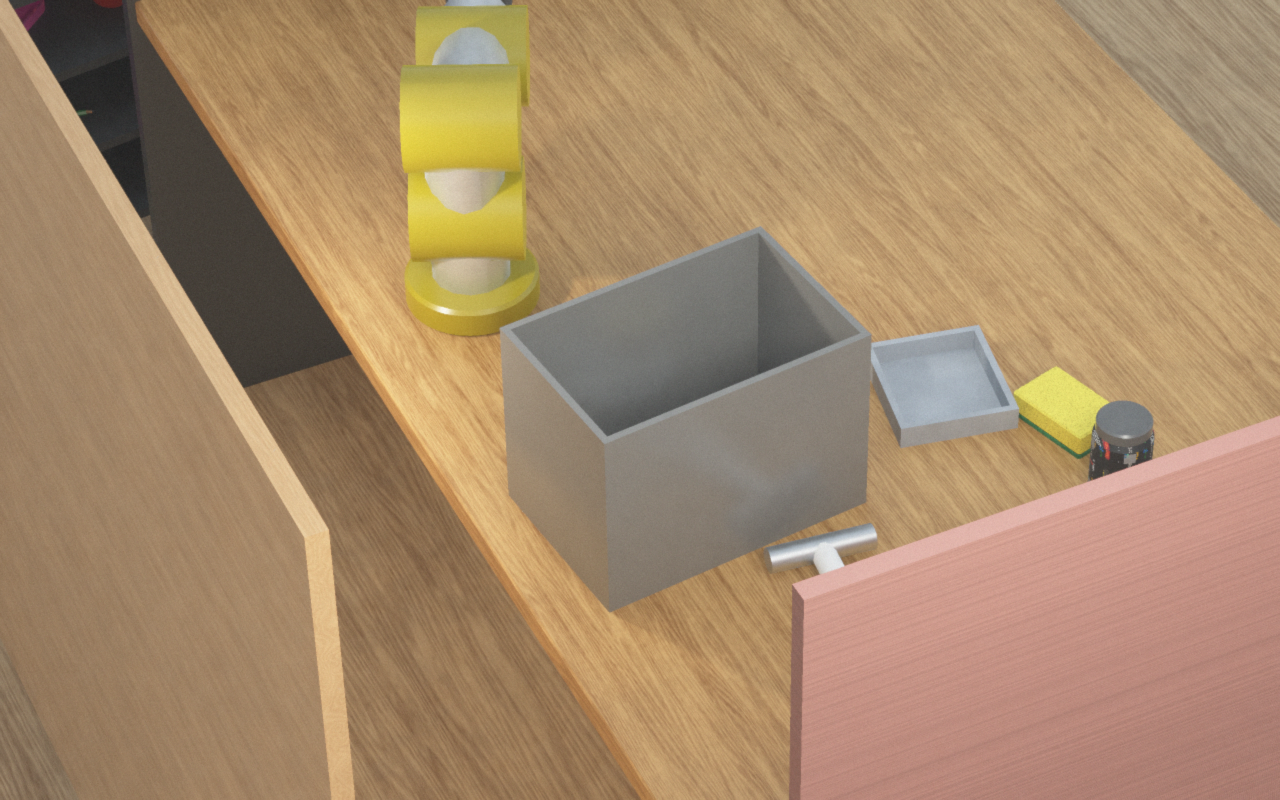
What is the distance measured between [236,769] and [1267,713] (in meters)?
0.92

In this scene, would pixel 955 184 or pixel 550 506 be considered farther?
pixel 955 184

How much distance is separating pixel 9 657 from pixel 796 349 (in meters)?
1.25

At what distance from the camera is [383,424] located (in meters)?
4.77

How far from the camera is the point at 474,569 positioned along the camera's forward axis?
14.967 ft

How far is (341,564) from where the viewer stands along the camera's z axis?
4573 millimetres

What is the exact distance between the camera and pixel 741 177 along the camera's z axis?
4109 millimetres

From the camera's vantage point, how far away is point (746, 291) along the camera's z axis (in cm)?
372.1

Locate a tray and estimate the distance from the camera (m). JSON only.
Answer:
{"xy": [941, 386], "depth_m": 3.830}

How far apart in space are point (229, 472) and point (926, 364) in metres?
1.08

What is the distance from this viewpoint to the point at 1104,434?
360.3 centimetres

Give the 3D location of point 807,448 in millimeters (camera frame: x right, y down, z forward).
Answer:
(164, 47, 3604)

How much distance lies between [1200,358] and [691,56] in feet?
2.51

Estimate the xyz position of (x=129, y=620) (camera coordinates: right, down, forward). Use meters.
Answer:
(-0.501, 0.217, 3.618)

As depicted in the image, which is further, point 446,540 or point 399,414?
point 446,540

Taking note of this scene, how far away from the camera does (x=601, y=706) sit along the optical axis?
11.457 feet

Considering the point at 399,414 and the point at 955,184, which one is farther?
the point at 955,184

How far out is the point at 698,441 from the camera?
351.2cm
